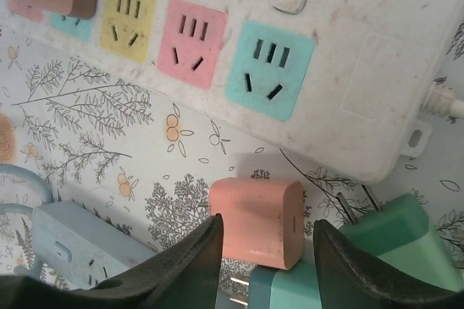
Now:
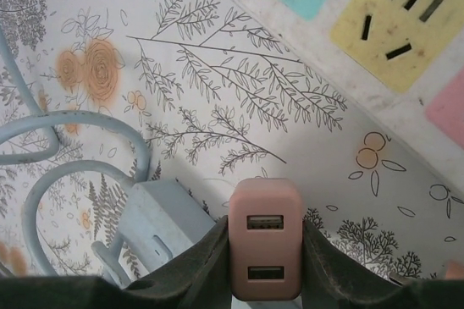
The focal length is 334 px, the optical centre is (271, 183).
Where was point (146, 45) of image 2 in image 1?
[25, 107]
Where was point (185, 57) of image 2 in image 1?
[52, 107]
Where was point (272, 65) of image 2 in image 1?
[103, 93]
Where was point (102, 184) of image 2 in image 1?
[25, 228]
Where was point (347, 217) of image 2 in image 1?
[176, 179]
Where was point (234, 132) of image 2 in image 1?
[96, 148]
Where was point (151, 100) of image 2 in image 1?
[40, 146]
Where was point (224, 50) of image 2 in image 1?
[74, 93]
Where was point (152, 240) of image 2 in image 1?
[54, 246]
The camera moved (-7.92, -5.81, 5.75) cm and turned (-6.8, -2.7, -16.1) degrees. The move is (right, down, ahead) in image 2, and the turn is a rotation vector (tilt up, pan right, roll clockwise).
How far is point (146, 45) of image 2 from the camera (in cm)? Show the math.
Same point in image 1: (25, 107)
Lens distortion: small
Corrected for the turn = (25, 107) rotated by (6.8, 2.7, 16.1) degrees = (74, 2)
Disparity in x = 74 - 146 = -72 px
Pixels from centre = 74 - 271 = -197 px
Depth = (focal length * move right - pixels from centre * move ahead) / disparity = (334 * (-7.92) - (-197) * 5.75) / (-72) = (-2645.28 - (-1132.75)) / (-72) = -1512.53 / (-72) = 21.0 cm
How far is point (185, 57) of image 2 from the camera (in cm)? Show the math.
Same point in image 1: (52, 107)
Lens distortion: small
Corrected for the turn = (52, 107) rotated by (6.8, 2.7, 16.1) degrees = (100, 10)
Disparity in x = 100 - 185 = -85 px
Pixels from centre = 100 - 271 = -171 px
Depth = (focal length * move right - pixels from centre * move ahead) / disparity = (334 * (-7.92) - (-171) * 5.75) / (-85) = (-2645.28 - (-983.25)) / (-85) = -1662.03 / (-85) = 19.6 cm
